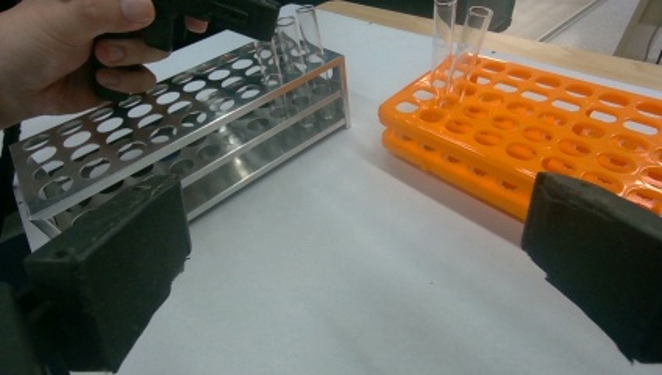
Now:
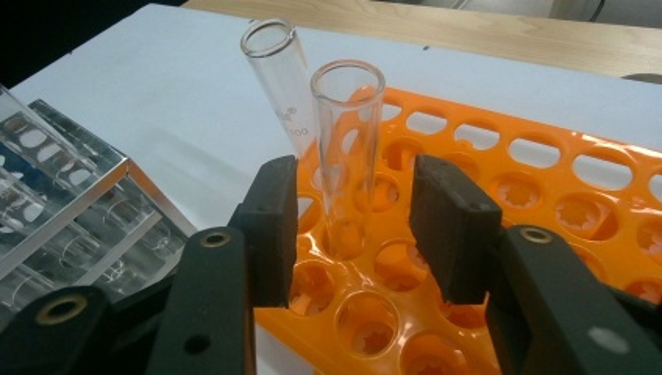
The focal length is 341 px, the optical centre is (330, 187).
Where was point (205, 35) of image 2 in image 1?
[336, 26]
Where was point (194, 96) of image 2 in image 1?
hidden
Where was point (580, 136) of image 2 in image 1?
[571, 81]
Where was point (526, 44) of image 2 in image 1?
[563, 62]
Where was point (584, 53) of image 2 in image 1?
[602, 72]
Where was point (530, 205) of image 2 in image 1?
[539, 102]
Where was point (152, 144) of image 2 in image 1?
hidden
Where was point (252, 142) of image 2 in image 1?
[374, 86]
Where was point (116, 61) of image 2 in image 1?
hidden
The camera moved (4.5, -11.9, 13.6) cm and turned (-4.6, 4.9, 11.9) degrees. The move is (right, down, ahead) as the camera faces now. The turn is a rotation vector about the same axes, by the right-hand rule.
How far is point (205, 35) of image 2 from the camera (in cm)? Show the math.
Match in image 1: (336, 26)
Lens distortion: small
With the camera's turn undone = (336, 26) rotated by (4.6, -4.9, -11.9) degrees = (269, -4)
Shift in x = 269 - 205 = 64 px
Pixels from centre = 269 - 330 = -61 px
Depth = (focal length * move right - pixels from centre * move ahead) / shift = (341 * 4.5 - (-61) * 13.6) / 64 = (1534.5 - (-829.6)) / 64 = 2364.1 / 64 = 36.9 cm
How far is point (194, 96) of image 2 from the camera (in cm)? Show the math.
Match in image 1: hidden, so can't triangulate
Depth by eye ≈ 29.4 cm
